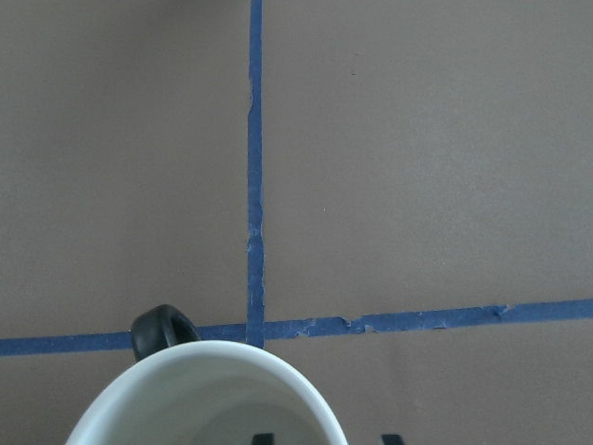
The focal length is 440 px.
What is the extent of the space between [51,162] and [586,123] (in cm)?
36.8

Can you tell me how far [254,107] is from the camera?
31.8 cm

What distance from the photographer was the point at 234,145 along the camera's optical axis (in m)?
0.30

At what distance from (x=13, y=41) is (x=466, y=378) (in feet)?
1.50

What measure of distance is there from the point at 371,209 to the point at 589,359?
135 millimetres

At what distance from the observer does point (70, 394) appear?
23.8cm

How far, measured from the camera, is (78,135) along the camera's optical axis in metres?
0.33

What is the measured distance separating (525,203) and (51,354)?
290 millimetres

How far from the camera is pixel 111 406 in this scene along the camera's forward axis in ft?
0.49

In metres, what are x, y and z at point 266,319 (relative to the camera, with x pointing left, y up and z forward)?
(0.017, -0.054, 0.244)

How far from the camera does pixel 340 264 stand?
0.831ft

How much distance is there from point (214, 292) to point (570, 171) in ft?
0.74

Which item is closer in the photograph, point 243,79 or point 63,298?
point 63,298

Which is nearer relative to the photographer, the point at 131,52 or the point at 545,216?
the point at 545,216

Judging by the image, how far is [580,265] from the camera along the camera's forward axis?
23.5 centimetres

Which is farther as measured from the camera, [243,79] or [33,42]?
[33,42]

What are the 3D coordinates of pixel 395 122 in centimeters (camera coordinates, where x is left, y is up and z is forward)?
(-6.7, 6.8, 29.6)

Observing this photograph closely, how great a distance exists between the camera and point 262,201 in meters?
0.28

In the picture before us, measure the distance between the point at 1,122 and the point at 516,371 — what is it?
1.313 ft

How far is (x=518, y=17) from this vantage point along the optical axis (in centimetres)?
32.7

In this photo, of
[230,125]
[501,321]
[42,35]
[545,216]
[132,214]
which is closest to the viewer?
[501,321]

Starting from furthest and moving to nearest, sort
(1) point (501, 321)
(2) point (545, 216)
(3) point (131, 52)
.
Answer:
(3) point (131, 52), (2) point (545, 216), (1) point (501, 321)

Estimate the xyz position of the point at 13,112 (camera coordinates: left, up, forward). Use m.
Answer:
(0.228, 0.089, 0.350)
